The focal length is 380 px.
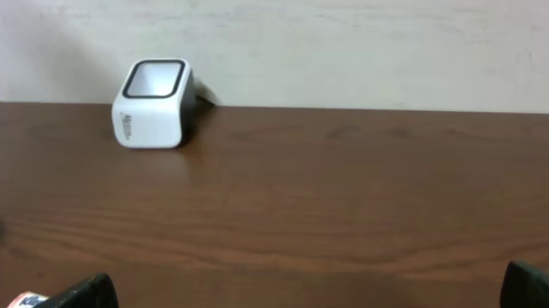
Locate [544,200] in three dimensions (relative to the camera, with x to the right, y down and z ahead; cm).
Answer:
(28.2, 4.8, 37.7)

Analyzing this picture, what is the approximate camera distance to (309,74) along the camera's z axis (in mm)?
587

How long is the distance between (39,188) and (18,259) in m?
0.120

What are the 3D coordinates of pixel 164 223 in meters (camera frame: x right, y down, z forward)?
(-0.106, 0.068, 0.380)

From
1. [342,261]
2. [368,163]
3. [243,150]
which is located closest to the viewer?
[342,261]

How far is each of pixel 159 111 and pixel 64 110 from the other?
25.4cm

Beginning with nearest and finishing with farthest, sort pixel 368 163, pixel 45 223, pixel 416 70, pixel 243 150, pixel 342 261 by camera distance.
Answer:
1. pixel 342 261
2. pixel 45 223
3. pixel 368 163
4. pixel 243 150
5. pixel 416 70

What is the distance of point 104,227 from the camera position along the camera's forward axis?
0.380 m

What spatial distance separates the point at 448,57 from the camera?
1.783 feet

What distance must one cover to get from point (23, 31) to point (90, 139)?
23.3 centimetres

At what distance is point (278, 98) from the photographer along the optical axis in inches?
24.13

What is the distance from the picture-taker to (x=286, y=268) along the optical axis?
31.8 cm

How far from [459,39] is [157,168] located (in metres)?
0.446

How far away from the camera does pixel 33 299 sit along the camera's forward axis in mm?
285

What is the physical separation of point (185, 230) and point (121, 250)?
58 mm

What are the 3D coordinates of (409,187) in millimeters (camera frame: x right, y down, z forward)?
(148, 36, 411)

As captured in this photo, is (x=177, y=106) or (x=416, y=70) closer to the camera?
(x=177, y=106)

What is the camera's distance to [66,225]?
385 millimetres

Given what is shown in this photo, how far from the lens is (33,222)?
39.2cm

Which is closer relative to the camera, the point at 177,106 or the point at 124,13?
the point at 177,106

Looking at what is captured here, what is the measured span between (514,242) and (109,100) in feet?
2.018

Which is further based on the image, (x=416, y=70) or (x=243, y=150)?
(x=416, y=70)

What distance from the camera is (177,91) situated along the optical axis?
50.2cm
